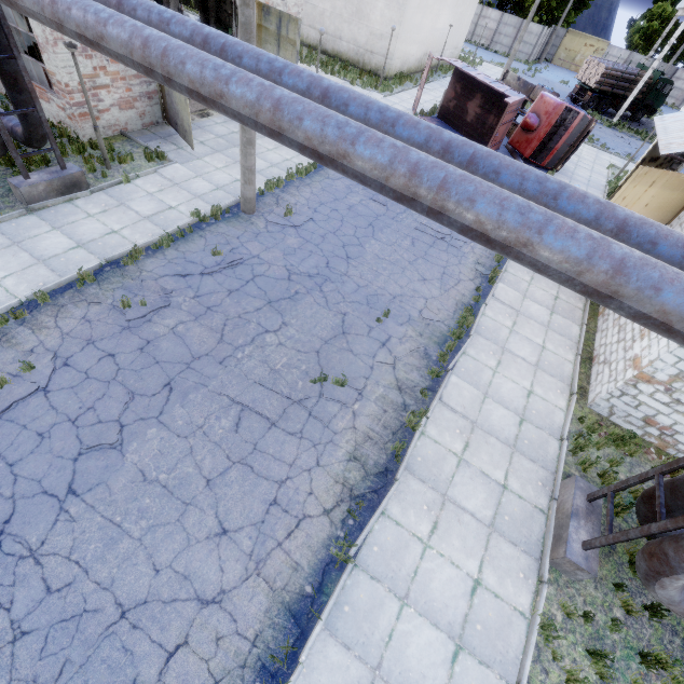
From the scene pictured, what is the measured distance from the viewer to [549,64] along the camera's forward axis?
49666mm

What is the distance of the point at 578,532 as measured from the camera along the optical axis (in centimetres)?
642

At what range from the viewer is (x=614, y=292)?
3.32 m

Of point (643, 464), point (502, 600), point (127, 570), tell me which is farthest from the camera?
point (643, 464)

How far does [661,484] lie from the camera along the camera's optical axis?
550 cm

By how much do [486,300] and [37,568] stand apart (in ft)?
39.3

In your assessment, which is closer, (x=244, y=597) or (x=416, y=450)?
(x=244, y=597)

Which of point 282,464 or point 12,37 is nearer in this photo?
point 282,464

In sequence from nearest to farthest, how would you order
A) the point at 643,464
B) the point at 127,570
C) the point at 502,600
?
the point at 127,570, the point at 502,600, the point at 643,464

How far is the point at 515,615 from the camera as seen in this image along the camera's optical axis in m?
5.90

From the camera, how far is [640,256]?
3255 mm

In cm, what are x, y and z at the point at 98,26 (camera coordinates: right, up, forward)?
(-337, 436, 477)

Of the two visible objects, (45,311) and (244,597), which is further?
(45,311)

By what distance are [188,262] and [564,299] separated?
1253cm

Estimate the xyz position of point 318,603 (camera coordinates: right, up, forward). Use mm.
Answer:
(-370, -4144, 5469)

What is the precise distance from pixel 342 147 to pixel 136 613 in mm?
6892

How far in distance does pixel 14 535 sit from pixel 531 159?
85.3 feet

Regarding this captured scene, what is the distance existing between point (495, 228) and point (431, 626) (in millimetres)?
6107

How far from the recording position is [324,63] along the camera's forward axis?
23.9 metres

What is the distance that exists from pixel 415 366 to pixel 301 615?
5.71 m

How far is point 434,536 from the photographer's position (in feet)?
21.1

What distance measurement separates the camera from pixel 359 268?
11078 millimetres

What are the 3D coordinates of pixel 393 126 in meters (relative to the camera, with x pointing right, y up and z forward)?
(0.67, 2.81, 4.51)
